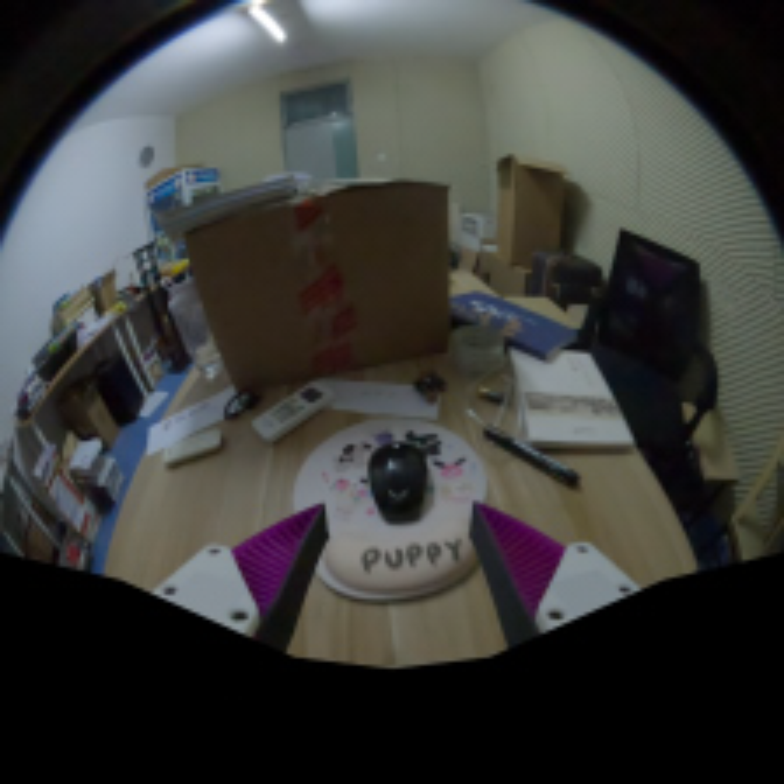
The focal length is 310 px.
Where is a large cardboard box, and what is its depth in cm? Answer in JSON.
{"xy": [355, 274], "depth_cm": 45.1}
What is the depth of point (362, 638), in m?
0.21
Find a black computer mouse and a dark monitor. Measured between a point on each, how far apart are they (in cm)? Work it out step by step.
Black computer mouse: pixel (397, 470), depth: about 32.5 cm
Dark monitor: pixel (642, 327), depth: about 97.2 cm
Difference across the image: about 114.5 cm
Depth difference = 97.2 - 32.5 = 64.7 cm
Distance = sqrt(difference across the image^2 + depth difference^2) = sqrt(114.5^2 + 64.7^2) = 131.5 cm
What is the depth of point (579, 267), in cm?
144.9
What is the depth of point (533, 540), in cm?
10.6
